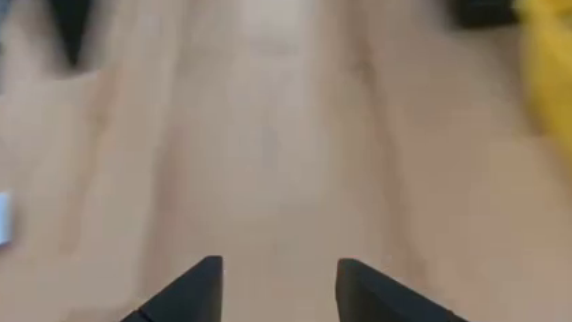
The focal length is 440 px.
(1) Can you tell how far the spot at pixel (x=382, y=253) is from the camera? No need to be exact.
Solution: It's about 8 in away.
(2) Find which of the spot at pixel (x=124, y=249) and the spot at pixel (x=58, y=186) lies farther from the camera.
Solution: Probably the spot at pixel (x=58, y=186).
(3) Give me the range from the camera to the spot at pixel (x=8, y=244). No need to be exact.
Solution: Approximately 10 in.
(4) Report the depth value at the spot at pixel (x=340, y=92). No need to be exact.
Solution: It's 11 in away.
